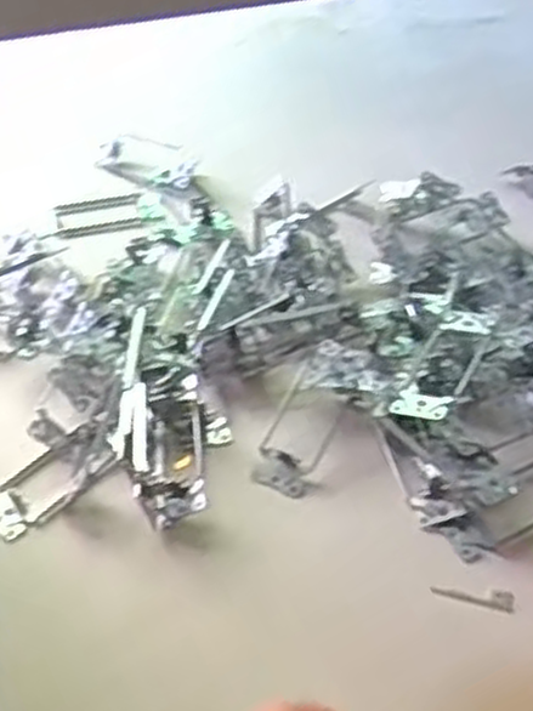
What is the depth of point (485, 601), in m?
0.50
